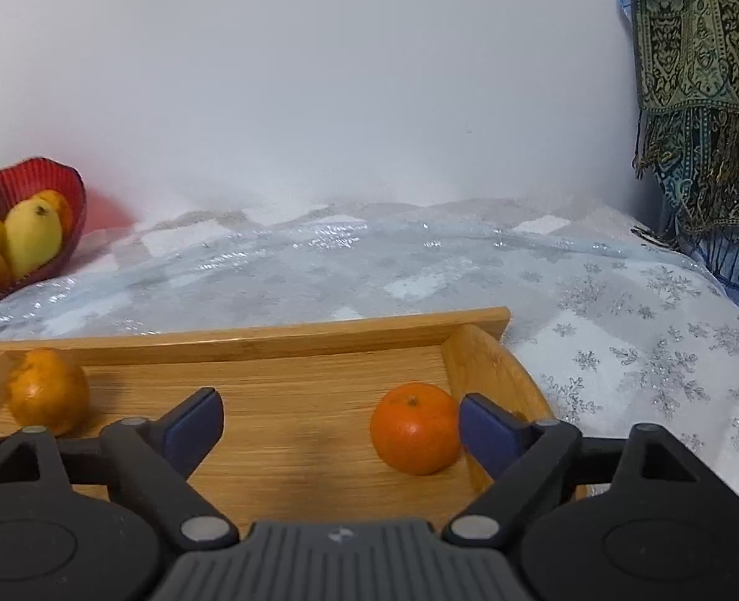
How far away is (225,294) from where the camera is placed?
1.217 ft

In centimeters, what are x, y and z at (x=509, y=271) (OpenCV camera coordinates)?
(11.7, -2.4, 37.5)

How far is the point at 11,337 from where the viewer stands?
32.5 centimetres

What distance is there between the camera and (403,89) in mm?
512

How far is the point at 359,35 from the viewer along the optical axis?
474 mm

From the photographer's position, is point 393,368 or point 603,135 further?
point 603,135

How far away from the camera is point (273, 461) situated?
215mm

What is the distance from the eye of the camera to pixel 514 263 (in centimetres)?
38.6

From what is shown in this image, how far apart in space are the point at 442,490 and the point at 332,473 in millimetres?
53

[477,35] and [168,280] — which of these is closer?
[168,280]

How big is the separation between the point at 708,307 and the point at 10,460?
0.44 metres

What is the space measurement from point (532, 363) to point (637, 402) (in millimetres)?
72

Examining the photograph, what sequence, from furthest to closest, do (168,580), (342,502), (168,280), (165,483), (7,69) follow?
(7,69), (168,280), (342,502), (165,483), (168,580)

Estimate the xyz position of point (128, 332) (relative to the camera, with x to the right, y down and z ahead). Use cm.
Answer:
(-19.0, 2.6, 32.9)

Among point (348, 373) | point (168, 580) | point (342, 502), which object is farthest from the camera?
point (348, 373)

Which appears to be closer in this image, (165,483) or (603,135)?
(165,483)

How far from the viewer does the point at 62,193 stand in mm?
471

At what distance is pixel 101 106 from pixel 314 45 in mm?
295

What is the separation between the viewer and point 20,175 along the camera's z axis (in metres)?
0.48

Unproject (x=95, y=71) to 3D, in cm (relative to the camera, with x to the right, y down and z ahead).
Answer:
(-35.5, -29.9, 47.2)

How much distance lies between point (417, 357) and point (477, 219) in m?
0.25

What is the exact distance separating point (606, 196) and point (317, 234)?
1.374 ft

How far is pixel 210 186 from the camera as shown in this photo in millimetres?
573
